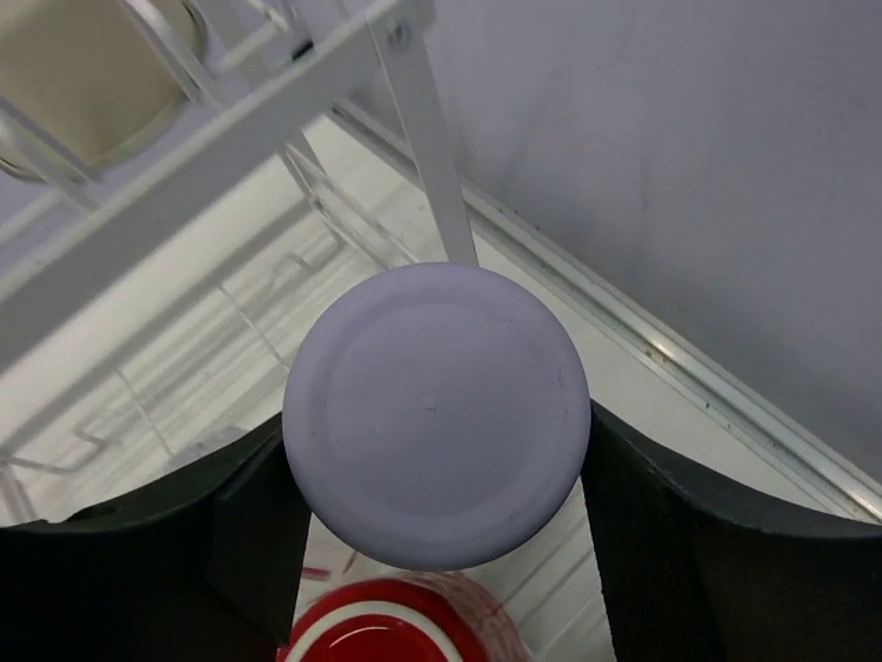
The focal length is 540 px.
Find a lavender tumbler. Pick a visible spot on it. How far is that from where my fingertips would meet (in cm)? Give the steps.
Where the fingertips would meet: at (446, 405), depth ~ 14.9 cm
Lavender tumbler: at (436, 413), depth ~ 11.0 cm
Ahead = object depth - fingertip depth = 11.0 - 14.9 = -3.9 cm
Right of the fingertips ~ -0.2 cm
Down from the fingertips ~ -0.3 cm
Total distance = sqrt(ahead**2 + right**2 + down**2) = sqrt((-3.9)**2 + (-0.2)**2 + (-0.3)**2) = 3.9 cm
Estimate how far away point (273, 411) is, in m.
0.366
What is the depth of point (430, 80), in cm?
15.7
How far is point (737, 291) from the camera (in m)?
0.294
